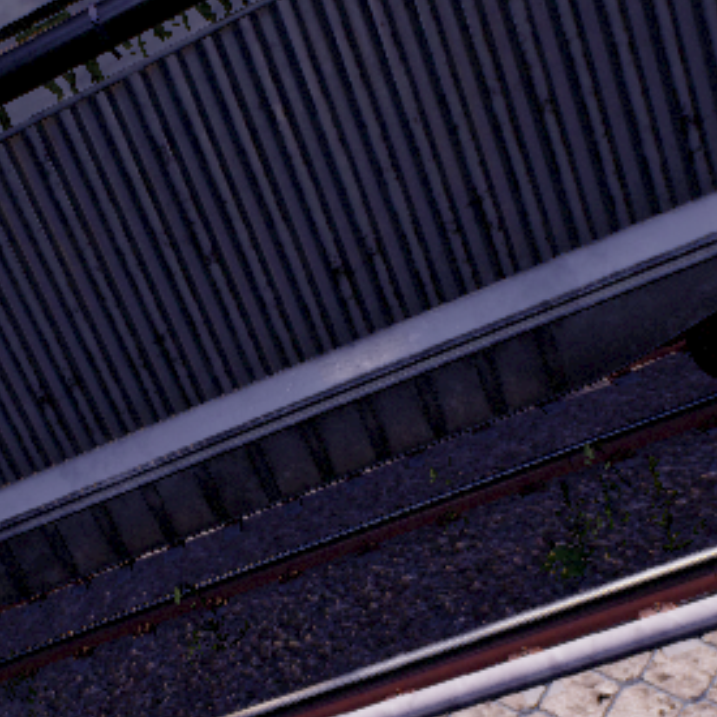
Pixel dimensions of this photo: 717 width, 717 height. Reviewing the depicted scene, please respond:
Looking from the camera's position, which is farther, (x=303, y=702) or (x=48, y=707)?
(x=48, y=707)

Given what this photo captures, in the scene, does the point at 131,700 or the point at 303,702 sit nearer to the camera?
the point at 303,702

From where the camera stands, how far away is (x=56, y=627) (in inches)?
310

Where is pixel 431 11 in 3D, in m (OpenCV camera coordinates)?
(0.42, -2.24, 6.22)

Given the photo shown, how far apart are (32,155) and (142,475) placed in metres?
2.50

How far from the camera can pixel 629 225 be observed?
21.4ft

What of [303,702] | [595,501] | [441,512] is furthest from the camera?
[441,512]

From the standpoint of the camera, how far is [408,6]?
6221 millimetres

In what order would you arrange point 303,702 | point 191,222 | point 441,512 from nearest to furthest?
point 303,702 < point 191,222 < point 441,512

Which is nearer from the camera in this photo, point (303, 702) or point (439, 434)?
point (303, 702)

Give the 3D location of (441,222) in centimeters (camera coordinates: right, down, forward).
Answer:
(55, -92, 643)

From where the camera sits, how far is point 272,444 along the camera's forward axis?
21.4ft

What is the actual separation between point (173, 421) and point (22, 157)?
2.22 m

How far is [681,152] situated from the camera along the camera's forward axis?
6496 mm

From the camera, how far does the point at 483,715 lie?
14.1 feet

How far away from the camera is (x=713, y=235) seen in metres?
6.37

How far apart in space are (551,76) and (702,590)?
11.8ft

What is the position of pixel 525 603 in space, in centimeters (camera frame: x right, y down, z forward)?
(104, 157, 532)

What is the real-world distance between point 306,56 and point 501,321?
229 centimetres

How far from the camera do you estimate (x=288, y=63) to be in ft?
20.4

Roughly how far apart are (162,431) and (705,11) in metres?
4.64

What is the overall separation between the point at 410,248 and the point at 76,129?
2.56 metres

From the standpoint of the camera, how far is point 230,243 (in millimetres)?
6375
